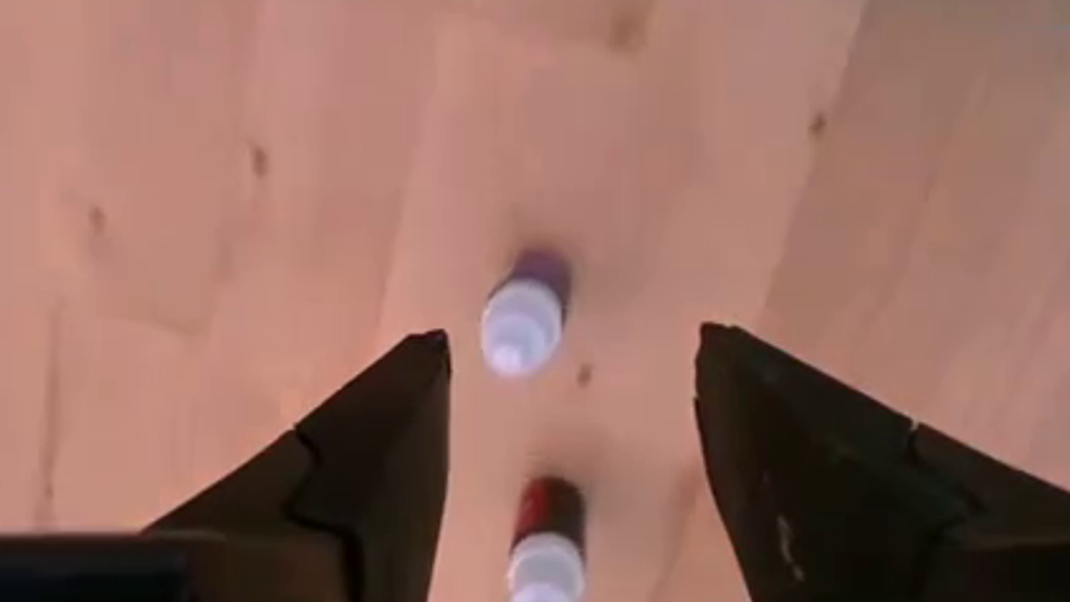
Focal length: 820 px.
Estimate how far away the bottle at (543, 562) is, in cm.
21.1
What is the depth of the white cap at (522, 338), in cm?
19.6
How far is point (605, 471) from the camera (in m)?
0.228
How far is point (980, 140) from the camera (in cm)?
19.1
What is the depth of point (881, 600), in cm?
6.4
